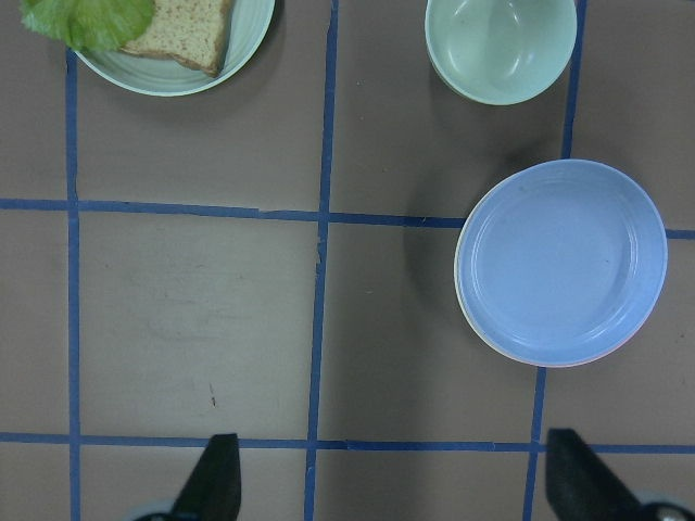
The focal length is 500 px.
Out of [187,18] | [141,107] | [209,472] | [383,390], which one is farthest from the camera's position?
[383,390]

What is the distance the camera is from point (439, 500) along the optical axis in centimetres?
55.4

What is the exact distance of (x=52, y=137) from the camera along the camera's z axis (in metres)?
0.482

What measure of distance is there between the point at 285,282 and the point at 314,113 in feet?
0.562

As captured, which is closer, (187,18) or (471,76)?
(187,18)

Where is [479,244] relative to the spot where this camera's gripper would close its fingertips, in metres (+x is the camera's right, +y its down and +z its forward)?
(0.116, -0.075, 0.343)

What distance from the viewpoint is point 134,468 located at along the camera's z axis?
528 millimetres

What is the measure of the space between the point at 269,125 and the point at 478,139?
0.209 m

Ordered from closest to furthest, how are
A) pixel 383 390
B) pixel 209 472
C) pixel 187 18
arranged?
pixel 209 472, pixel 187 18, pixel 383 390

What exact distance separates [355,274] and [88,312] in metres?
0.271

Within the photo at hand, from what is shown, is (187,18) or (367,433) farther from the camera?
(367,433)

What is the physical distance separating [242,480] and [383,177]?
0.352 m

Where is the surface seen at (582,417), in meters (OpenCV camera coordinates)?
(0.255, 0.170, 0.553)

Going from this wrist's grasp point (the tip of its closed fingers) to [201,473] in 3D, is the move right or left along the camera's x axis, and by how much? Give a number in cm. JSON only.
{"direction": "left", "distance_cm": 4.9}

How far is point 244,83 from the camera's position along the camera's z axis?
487mm

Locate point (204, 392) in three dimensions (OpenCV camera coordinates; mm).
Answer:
(-151, 135, 522)

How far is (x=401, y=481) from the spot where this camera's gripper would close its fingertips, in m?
0.430

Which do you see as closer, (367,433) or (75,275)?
(75,275)

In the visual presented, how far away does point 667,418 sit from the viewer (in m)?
0.559

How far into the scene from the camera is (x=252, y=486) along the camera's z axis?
53.9cm

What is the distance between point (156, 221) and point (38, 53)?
7.45 inches

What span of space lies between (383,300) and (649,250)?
26.9cm

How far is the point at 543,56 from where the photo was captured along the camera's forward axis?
0.469 m

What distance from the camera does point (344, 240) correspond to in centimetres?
51.2

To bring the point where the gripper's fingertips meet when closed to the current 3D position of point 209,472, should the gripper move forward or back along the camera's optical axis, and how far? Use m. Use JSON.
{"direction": "back", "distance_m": 0.037}

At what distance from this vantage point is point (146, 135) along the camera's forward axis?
487 mm

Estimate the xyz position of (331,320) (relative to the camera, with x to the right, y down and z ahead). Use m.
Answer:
(-0.019, 0.060, 0.522)
